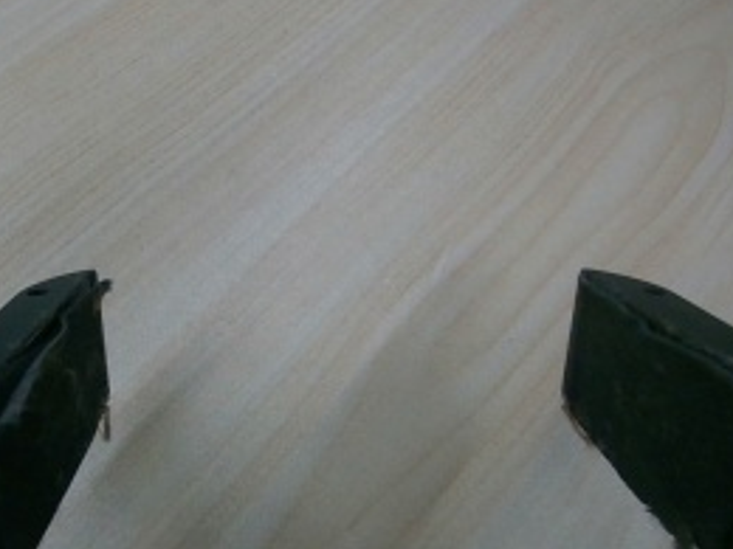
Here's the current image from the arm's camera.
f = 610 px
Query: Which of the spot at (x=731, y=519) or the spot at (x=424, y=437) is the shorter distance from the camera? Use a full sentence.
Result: Between the spot at (x=731, y=519) and the spot at (x=424, y=437), the one that comes first in depth is the spot at (x=731, y=519).
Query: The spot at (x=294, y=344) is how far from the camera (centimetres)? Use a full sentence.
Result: The distance between the camera and the spot at (x=294, y=344) comes out to 12.7 cm.
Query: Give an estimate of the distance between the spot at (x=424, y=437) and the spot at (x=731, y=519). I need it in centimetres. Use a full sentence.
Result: The distance of the spot at (x=424, y=437) from the spot at (x=731, y=519) is about 6.0 cm.
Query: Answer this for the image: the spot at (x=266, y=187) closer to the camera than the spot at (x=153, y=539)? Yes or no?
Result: No.
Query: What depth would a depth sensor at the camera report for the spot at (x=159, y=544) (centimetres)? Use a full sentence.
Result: Looking through the camera, the spot at (x=159, y=544) is about 10.8 cm away.
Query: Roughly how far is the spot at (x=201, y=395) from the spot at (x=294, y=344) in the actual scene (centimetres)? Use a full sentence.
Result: The distance separating the spot at (x=201, y=395) and the spot at (x=294, y=344) is roughly 2.1 cm.
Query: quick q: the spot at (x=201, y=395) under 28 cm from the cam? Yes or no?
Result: Yes.
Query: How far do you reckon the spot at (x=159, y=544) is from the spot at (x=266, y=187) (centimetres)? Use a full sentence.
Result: From the spot at (x=159, y=544) to the spot at (x=266, y=187) it is 7.8 cm.
